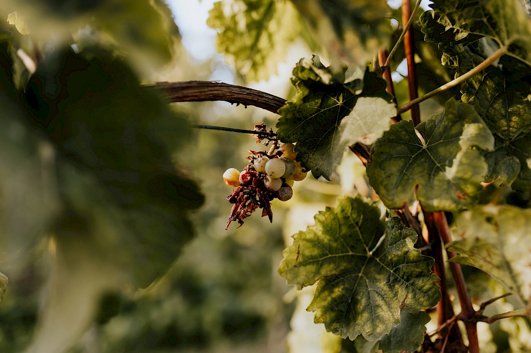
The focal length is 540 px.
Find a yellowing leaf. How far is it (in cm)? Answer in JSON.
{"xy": [360, 270], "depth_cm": 45.1}
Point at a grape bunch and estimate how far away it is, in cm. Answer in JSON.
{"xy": [263, 178], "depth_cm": 41.8}
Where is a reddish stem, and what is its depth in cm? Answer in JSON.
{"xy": [459, 286], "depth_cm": 46.6}
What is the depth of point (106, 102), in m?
0.303
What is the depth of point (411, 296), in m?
0.411
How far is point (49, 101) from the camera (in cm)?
30.7
